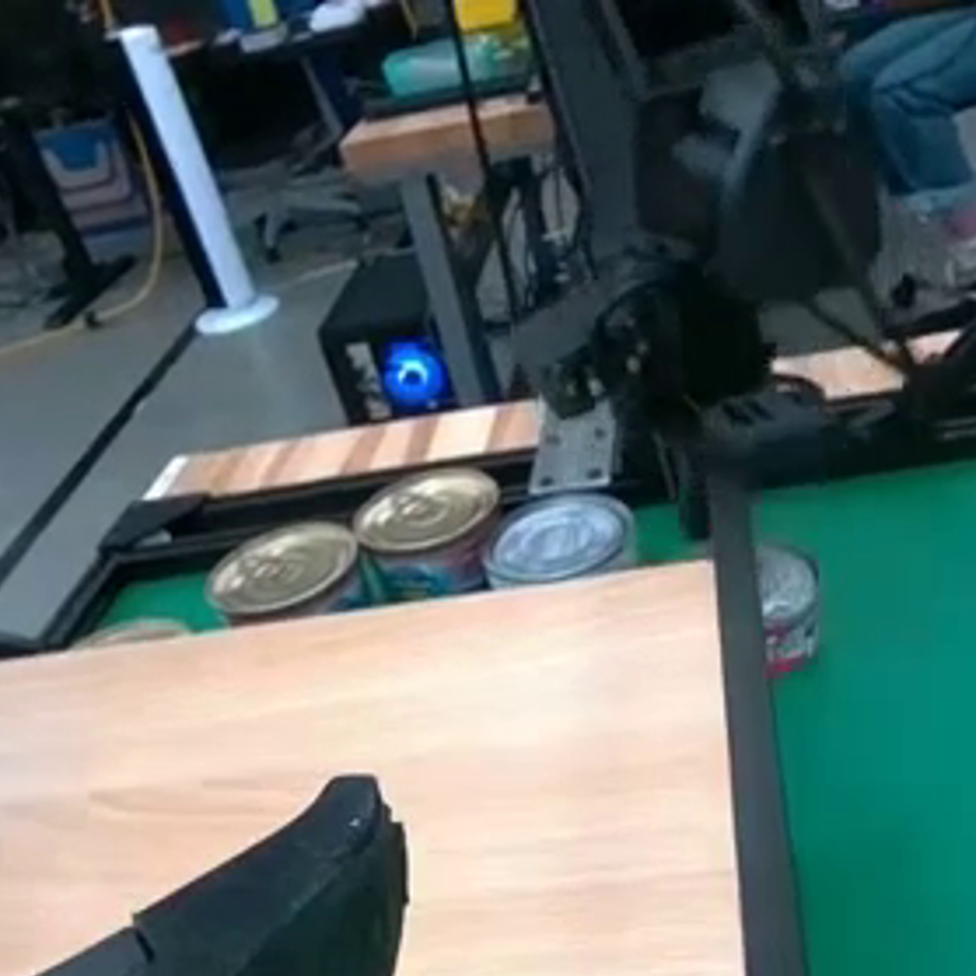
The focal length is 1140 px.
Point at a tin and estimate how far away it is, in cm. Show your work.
Location: (568, 536)
Opposite edges: (487, 552), (631, 524)
Apparent span = sqrt((631 - 487)**2 + (552 - 524)**2) = 147 px
Real span ~ 8.0 cm
Distance from the camera = focal length * real span / apparent span = 1140 * 8.0 / 147 = 62.0 cm
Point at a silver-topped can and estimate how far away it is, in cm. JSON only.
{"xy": [785, 564], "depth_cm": 59.3}
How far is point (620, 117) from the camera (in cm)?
43.2
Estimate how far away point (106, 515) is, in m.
2.654
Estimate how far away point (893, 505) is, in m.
0.647
